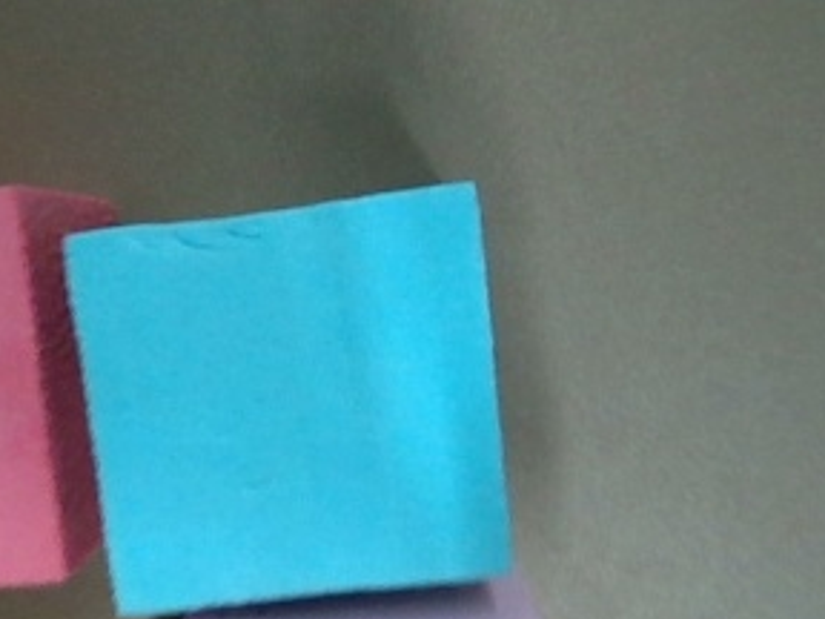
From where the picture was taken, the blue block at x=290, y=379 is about 16 cm away.
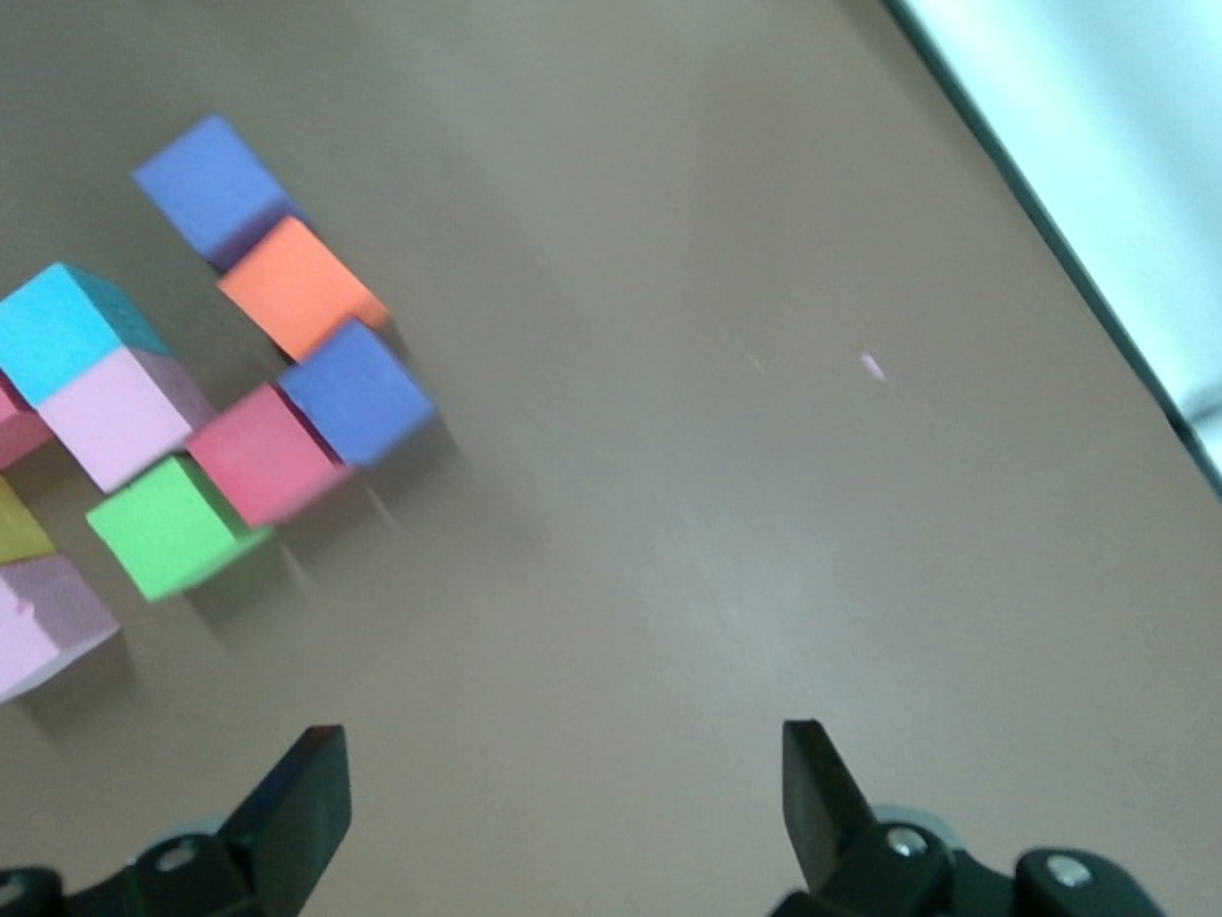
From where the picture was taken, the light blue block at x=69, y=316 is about 41 cm away.
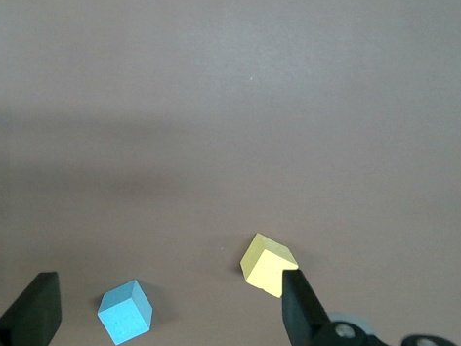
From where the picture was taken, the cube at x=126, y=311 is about 56 cm away.
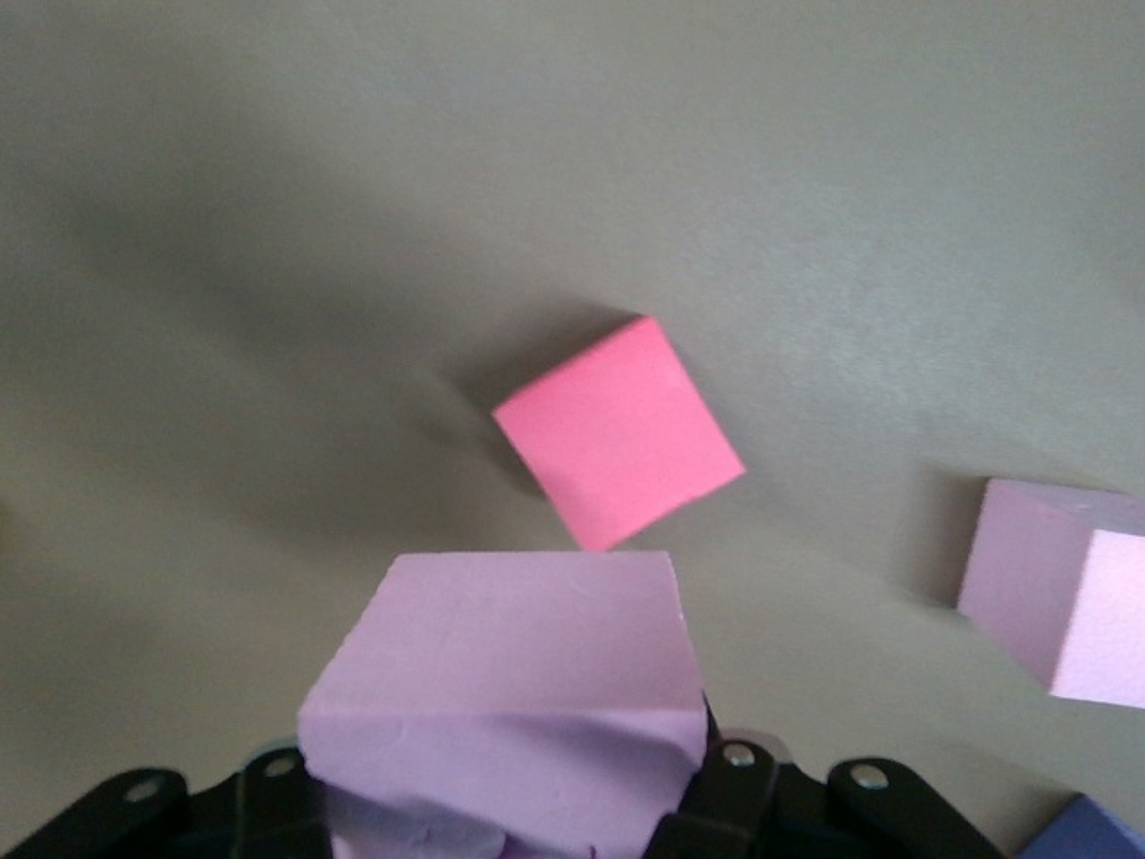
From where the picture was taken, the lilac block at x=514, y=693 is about 10 cm away.
